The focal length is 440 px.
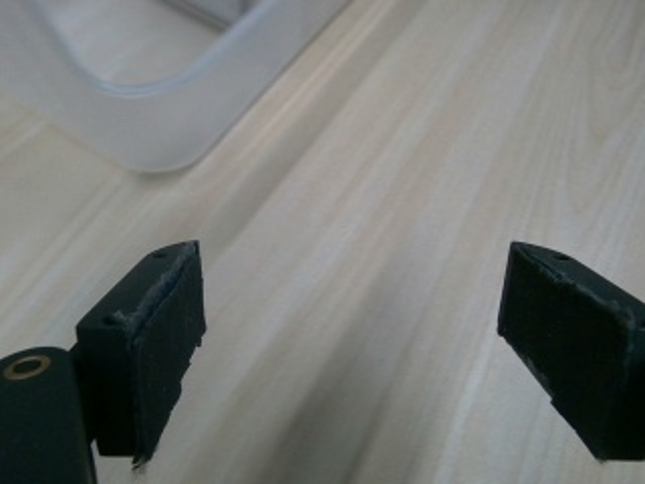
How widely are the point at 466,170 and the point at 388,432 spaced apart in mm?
107

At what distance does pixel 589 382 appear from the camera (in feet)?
0.245

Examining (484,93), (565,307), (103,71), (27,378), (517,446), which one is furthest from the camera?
(484,93)

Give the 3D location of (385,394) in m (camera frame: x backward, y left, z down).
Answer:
(-0.139, -0.020, 0.048)

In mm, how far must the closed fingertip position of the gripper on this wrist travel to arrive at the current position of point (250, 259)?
52

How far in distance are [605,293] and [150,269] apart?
0.080 m

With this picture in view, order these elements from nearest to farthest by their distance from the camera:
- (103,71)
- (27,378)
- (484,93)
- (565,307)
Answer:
(27,378) → (565,307) → (103,71) → (484,93)

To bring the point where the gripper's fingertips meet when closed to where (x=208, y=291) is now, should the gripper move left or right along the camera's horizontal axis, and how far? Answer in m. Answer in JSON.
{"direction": "left", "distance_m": 0.046}

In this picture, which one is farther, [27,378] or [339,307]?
[339,307]

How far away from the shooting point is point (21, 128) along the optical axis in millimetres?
166

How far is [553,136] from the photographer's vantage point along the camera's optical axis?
0.638ft

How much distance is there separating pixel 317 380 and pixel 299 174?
0.078 metres

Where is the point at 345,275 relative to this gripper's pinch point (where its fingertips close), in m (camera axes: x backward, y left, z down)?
(-0.041, -0.001, 0.004)

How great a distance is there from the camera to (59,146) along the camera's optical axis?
16.4 cm

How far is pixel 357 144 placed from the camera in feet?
0.593

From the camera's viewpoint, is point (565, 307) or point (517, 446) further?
point (517, 446)

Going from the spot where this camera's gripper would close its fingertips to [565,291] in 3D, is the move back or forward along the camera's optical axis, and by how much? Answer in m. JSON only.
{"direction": "back", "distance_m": 0.034}

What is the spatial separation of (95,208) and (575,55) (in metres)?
0.233

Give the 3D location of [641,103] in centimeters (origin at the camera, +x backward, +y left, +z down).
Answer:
(-21.0, -15.3, -6.6)

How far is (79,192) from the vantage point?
0.515 ft

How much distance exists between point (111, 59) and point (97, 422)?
0.168m

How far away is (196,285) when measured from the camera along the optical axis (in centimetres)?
9.1

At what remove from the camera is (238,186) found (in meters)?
0.166

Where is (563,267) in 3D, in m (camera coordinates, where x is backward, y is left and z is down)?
(-0.084, -0.046, 0.005)

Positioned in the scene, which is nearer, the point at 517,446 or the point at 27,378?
the point at 27,378

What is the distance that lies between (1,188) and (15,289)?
0.133 ft

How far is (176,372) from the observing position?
0.262 ft
